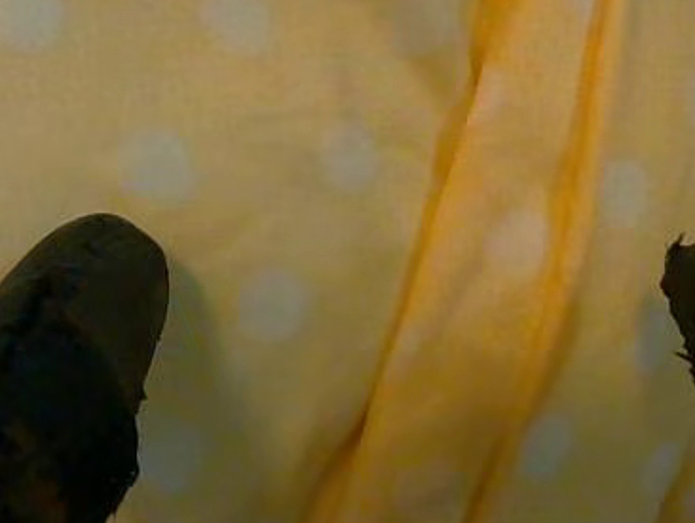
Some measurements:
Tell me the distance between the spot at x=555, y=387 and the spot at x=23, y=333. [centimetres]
8.5 cm

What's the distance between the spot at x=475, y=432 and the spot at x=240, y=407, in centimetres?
3.8 cm

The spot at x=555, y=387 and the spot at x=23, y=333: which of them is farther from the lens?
the spot at x=555, y=387

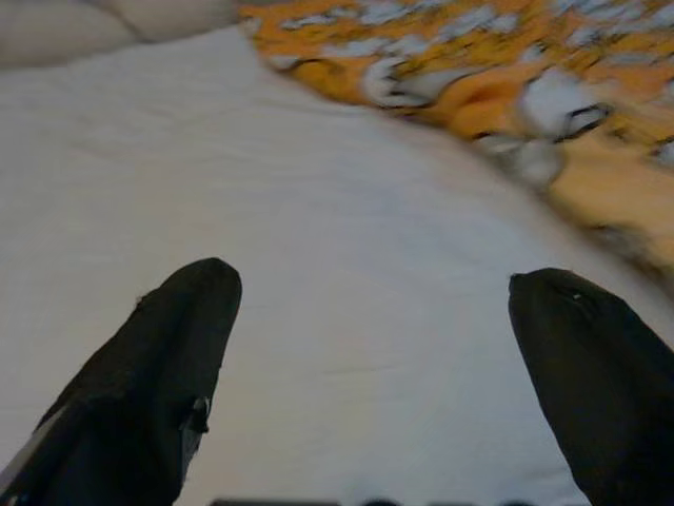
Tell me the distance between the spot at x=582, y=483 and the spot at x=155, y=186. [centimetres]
51.6 cm

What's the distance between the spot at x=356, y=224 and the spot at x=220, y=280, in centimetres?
32.7 cm

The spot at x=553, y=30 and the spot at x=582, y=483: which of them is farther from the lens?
the spot at x=553, y=30

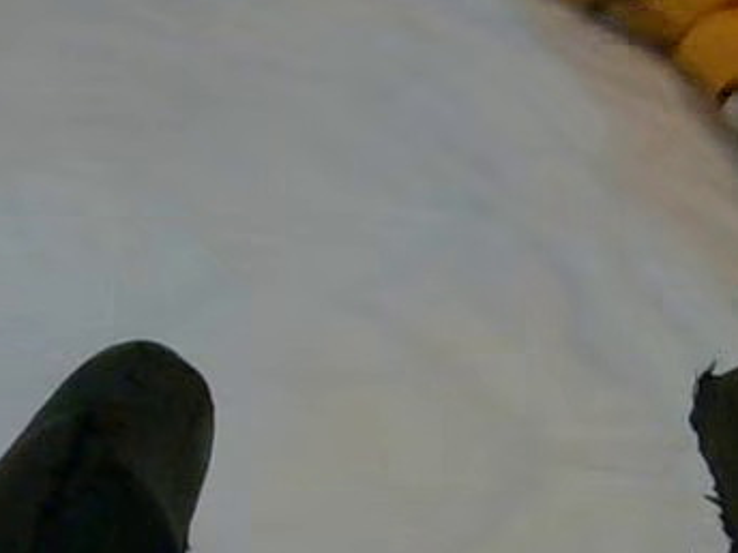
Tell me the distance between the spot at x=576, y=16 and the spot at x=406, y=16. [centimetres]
9.5 cm

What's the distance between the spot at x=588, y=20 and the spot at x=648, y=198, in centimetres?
16.0 cm

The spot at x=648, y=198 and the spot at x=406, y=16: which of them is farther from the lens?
the spot at x=406, y=16

